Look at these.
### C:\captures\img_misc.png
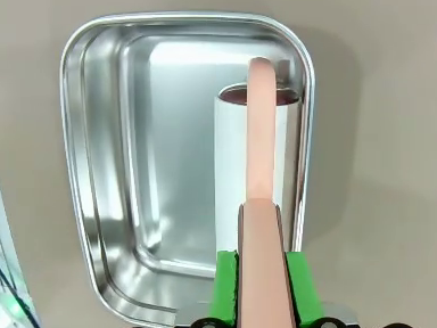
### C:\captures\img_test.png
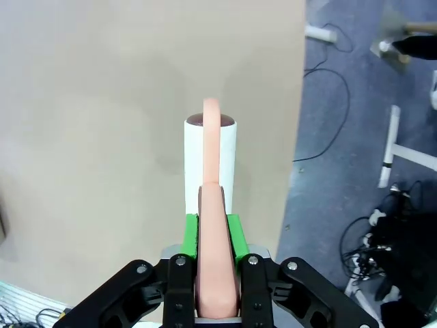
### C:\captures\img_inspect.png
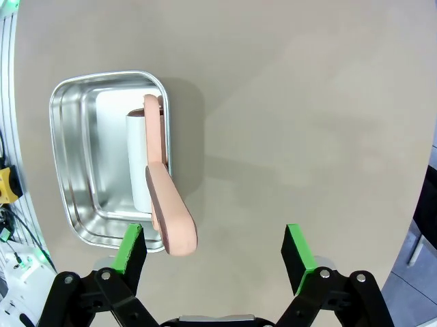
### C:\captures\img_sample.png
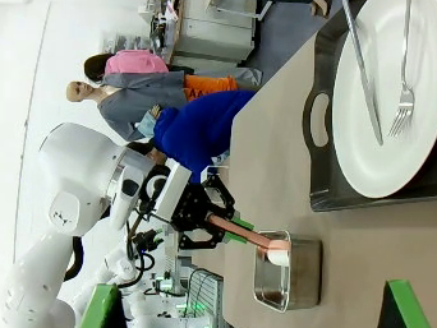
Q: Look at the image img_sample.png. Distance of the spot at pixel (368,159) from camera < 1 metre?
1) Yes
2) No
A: 1
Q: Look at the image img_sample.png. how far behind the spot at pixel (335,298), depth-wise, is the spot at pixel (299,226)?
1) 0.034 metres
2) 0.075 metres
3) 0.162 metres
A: 3
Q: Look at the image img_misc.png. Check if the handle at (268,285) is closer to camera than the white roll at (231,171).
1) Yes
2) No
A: 1
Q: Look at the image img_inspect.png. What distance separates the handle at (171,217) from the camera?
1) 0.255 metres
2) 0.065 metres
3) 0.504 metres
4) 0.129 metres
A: 4
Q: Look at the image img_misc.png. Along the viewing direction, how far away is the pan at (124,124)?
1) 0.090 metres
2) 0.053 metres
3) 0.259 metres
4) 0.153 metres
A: 3
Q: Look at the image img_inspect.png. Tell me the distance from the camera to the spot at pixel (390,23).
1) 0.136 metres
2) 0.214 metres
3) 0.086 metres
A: 2
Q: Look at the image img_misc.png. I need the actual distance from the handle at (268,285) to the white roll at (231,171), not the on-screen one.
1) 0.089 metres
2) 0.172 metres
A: 1
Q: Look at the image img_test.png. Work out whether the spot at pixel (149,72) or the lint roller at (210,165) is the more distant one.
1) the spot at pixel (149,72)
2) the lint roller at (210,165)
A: 1
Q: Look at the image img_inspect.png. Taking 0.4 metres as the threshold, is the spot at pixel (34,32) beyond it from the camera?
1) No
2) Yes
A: 1
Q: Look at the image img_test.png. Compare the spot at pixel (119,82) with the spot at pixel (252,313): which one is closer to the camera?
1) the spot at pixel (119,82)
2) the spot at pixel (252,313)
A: 2
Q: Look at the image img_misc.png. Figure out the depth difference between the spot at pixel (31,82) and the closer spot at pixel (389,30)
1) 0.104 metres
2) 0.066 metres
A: 2
